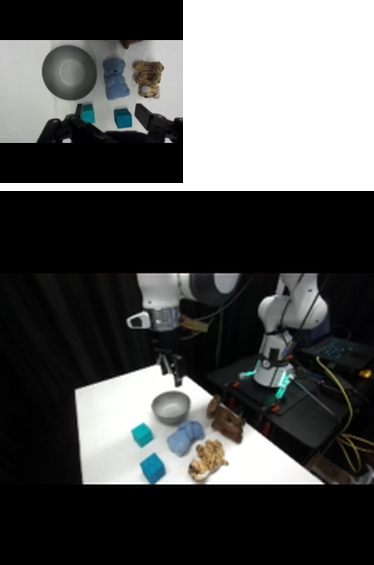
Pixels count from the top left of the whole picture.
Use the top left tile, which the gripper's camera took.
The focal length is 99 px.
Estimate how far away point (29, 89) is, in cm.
38.3
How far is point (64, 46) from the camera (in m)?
0.293
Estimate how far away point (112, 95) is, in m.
0.345
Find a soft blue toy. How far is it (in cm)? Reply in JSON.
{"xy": [115, 78], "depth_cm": 31.0}
